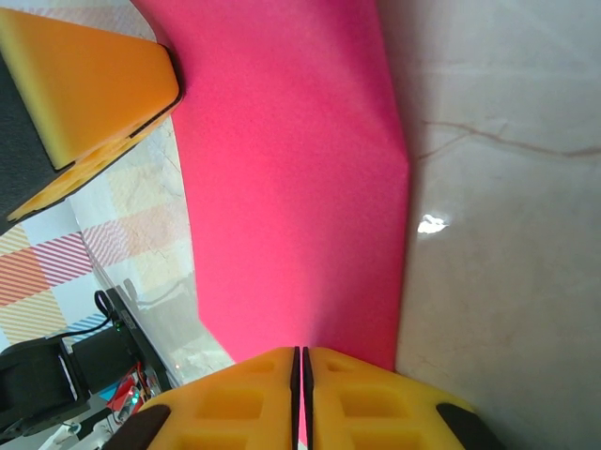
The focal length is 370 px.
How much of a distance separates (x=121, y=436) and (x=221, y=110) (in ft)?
0.24

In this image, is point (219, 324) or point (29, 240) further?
point (29, 240)

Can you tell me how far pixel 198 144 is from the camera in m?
0.11

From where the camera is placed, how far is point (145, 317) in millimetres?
356

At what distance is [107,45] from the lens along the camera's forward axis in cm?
9.0

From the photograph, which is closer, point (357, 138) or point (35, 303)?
point (357, 138)

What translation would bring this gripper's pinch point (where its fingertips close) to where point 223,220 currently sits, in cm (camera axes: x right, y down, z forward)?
(-2.4, -3.7, 2.3)

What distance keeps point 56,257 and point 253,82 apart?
709mm

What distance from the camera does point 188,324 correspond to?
21.3 cm

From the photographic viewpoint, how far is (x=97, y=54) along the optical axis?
0.09 metres

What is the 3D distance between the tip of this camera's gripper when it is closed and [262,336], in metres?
0.03

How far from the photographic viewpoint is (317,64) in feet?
0.20

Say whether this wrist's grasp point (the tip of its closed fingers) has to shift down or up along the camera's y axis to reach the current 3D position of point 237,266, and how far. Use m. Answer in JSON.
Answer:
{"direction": "up", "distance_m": 0.022}

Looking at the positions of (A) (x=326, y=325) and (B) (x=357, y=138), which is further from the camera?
(A) (x=326, y=325)

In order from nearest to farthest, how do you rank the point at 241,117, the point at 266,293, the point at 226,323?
the point at 241,117 → the point at 266,293 → the point at 226,323

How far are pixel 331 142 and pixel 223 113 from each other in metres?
0.04

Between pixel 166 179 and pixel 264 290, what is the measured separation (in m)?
0.07

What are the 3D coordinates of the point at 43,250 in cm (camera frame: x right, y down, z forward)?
(-43.6, 4.2, 63.2)

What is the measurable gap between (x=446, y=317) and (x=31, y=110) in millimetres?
95

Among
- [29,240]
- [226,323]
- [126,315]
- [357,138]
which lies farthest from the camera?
[29,240]

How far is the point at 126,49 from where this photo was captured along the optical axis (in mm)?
93

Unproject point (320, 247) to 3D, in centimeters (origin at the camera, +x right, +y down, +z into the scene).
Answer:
(0.5, 0.4, 7.9)

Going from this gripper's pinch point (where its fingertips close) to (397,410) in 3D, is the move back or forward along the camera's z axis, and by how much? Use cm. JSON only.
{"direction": "back", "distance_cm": 2.6}

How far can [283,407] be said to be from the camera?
0.06 meters

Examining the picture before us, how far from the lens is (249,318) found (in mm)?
126

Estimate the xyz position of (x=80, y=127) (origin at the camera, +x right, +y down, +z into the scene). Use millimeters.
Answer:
(-51, -23, 86)

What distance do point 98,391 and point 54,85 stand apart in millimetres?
423
